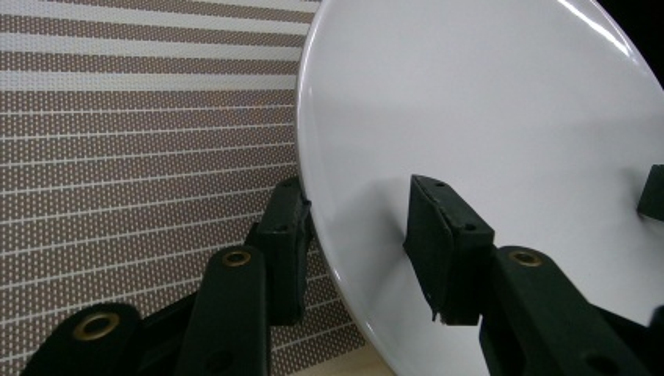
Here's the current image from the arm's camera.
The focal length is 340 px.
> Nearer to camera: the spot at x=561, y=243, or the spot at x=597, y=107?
The spot at x=561, y=243.
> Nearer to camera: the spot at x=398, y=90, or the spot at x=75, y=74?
The spot at x=398, y=90.
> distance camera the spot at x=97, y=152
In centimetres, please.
15.6 centimetres.
